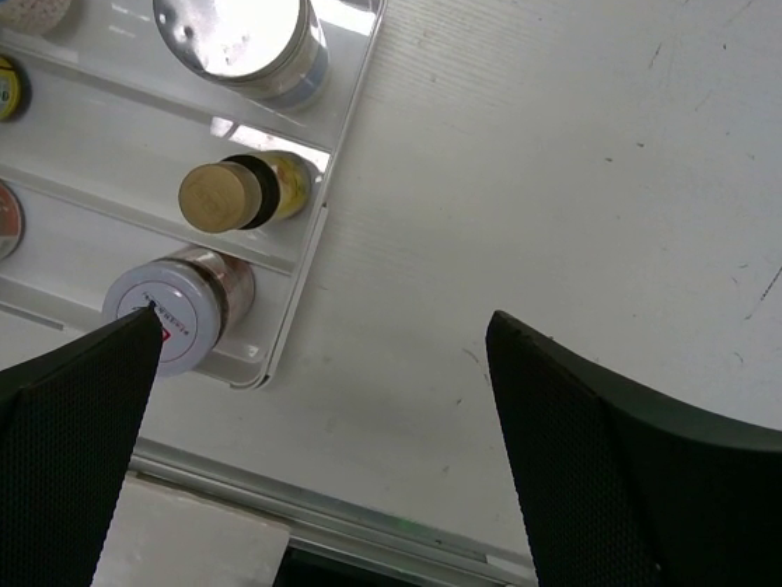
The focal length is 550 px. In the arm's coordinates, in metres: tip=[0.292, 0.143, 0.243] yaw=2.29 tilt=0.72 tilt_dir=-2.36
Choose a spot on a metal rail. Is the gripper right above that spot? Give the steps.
Metal rail: pixel (373, 521)
Spot straight below the gripper: (357, 227)
Gap right in the image ≈ 0.014 m
Gap up in the image ≈ -0.230 m
Image right, in the arm's axes = (cos(yaw), sin(yaw)) = (cos(2.29), sin(2.29)) = (-0.659, 0.752)
Image up, in the arm's axes = (-sin(yaw), cos(yaw)) = (-0.752, -0.659)
Move = gap right × image right + gap up × image up = 0.014 × (-0.659, 0.752) + (-0.230) × (-0.752, -0.659) = (0.164, 0.162) m
New position = tip + move = (0.292, 0.143) + (0.164, 0.162) = (0.456, 0.305) m
Distance to move = √(0.164² + 0.162²) = 0.231 m
Lined up (within 0.02 m)? 0.231 ≥ 0.02, so no
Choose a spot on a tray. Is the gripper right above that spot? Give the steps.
Tray: pixel (79, 243)
Spot straight below the gripper: (357, 227)
Gap right in the image ≈ -0.195 m
Gap up in the image ≈ -0.013 m
Image right, in the arm's axes = (cos(yaw), sin(yaw)) = (cos(2.29), sin(2.29)) = (-0.659, 0.752)
Image up, in the arm's axes = (-sin(yaw), cos(yaw)) = (-0.752, -0.659)
Move = gap right × image right + gap up × image up = -0.195 × (-0.659, 0.752) + (-0.013) × (-0.752, -0.659) = (0.138, -0.138) m
New position = tip + move = (0.292, 0.143) + (0.138, -0.138) = (0.430, 0.005) m
Distance to move = √(0.138² + (-0.138)²) = 0.195 m
Lined up (within 0.02 m)? 0.195 ≥ 0.02, so no
